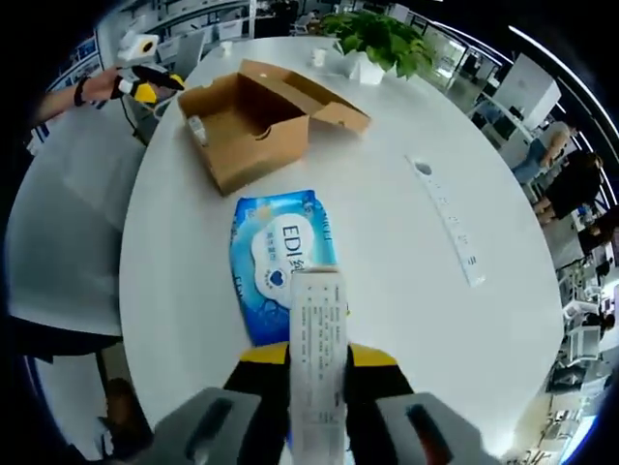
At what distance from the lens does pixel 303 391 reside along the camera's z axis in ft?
0.256

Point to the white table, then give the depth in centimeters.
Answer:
(406,281), 26.7 centimeters

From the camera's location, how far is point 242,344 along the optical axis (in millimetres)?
210

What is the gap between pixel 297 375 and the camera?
0.081 metres

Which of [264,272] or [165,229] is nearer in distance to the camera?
[264,272]

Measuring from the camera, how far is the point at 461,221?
0.329 metres

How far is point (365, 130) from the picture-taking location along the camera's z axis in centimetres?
38.8

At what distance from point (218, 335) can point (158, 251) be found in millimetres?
157

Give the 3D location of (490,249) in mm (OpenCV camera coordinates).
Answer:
(368, 1, 318)

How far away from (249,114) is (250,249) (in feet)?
1.119

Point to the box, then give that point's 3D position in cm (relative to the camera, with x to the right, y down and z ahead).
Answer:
(232,145), at (-10.5, -12.7, 21.3)

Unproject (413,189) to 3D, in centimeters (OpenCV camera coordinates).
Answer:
(17.7, -11.0, 33.7)

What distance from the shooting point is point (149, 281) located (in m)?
0.217

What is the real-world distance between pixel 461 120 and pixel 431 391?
939 mm

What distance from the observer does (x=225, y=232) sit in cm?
26.0

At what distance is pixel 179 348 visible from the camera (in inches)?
7.58

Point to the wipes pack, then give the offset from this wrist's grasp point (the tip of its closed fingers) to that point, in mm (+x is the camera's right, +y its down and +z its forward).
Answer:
(279, 259), offset (-53, -44, 91)

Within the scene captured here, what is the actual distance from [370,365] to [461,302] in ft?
0.931

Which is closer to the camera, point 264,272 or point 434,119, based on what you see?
point 264,272

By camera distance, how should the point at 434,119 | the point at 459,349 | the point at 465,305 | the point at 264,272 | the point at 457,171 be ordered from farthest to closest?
the point at 434,119, the point at 457,171, the point at 465,305, the point at 459,349, the point at 264,272

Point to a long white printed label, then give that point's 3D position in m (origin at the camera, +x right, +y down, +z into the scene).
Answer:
(317, 349), at (0.000, 0.046, 0.086)
